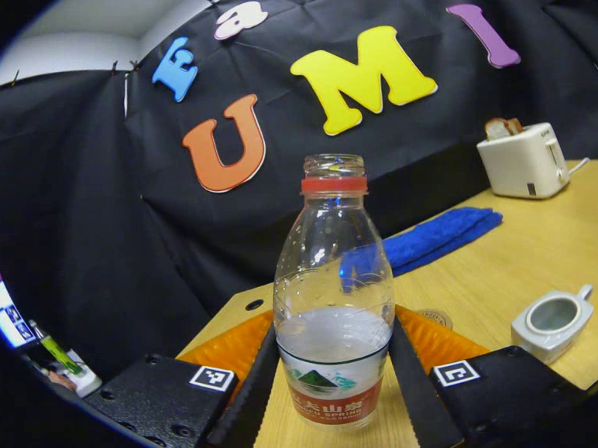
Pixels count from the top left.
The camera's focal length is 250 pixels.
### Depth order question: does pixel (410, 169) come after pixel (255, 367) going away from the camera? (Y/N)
Y

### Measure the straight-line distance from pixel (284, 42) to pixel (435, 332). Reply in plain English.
About 81.2 centimetres.

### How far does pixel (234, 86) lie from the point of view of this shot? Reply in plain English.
Pixel (234, 86) sits about 62.8 centimetres away.

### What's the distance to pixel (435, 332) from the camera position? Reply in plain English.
That's 9.3 centimetres.

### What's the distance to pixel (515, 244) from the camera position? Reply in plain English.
About 27.0 centimetres.

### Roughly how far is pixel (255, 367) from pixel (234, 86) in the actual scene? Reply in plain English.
approx 78.5 centimetres

